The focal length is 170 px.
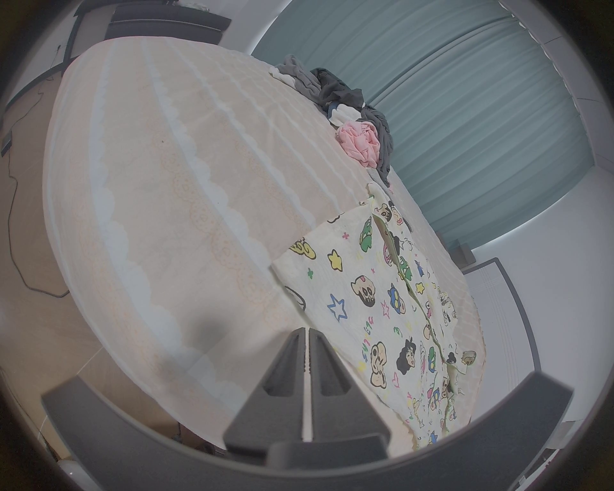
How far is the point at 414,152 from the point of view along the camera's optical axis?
3.818 ft

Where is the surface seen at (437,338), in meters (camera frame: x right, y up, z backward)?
(0.289, -0.206, -0.275)

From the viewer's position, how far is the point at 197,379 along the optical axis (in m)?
0.066

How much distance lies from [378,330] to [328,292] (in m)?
0.086

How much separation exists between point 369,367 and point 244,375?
0.119 metres

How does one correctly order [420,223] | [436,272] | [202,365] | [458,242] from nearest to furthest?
[202,365] < [436,272] < [420,223] < [458,242]

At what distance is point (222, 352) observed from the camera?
0.081m

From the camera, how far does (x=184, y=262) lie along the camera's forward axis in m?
0.086

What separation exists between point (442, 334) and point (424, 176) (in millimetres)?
1438

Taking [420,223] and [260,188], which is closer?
[260,188]

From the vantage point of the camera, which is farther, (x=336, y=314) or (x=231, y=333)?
(x=336, y=314)

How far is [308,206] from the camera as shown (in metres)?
0.186

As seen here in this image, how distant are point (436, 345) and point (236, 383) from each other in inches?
15.34

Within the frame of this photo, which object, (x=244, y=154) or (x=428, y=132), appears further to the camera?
(x=428, y=132)

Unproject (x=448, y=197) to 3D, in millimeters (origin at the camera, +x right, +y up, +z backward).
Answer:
(1299, 436, -1192)

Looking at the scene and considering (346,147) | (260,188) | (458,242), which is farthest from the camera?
(458,242)

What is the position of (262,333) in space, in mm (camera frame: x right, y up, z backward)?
(-29, -58, -99)

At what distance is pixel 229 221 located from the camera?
4.57 inches

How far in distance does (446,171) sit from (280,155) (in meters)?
1.628

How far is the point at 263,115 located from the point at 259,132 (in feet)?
0.210

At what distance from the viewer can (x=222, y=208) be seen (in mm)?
116

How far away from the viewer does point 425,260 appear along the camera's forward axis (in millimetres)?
374

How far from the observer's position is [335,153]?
1.113 feet
